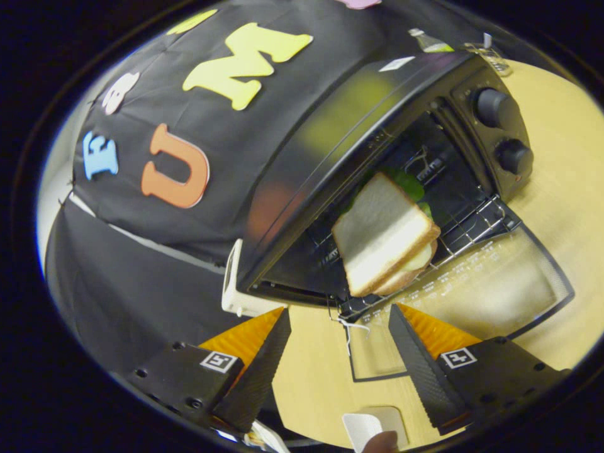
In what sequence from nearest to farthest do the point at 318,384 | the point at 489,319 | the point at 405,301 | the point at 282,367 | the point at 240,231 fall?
the point at 489,319 < the point at 405,301 < the point at 318,384 < the point at 282,367 < the point at 240,231

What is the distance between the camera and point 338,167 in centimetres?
10.8

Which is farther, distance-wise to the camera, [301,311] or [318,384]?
[301,311]

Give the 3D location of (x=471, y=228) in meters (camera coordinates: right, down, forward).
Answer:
(0.161, 0.001, 0.149)

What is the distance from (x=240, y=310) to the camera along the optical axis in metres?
0.420

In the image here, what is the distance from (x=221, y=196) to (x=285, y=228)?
0.609 metres

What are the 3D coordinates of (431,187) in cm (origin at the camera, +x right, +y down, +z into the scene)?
(15.6, -5.7, 21.4)

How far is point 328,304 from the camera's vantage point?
23.1cm

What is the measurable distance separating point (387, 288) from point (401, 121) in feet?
0.475

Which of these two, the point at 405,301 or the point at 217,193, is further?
the point at 217,193

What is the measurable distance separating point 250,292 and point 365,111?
20.8cm

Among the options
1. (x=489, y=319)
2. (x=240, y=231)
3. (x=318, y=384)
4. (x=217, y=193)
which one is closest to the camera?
(x=489, y=319)

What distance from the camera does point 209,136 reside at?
546mm

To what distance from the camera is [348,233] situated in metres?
0.203

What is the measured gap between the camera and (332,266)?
29.1cm

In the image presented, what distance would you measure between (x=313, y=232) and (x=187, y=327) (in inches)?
28.55

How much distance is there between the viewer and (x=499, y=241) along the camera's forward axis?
0.434ft

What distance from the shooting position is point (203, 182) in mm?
641

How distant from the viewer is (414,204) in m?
0.144

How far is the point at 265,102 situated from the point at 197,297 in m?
0.844

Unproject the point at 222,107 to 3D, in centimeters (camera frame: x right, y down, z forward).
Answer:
(-26.3, -41.0, 49.1)

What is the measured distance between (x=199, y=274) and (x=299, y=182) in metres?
0.861
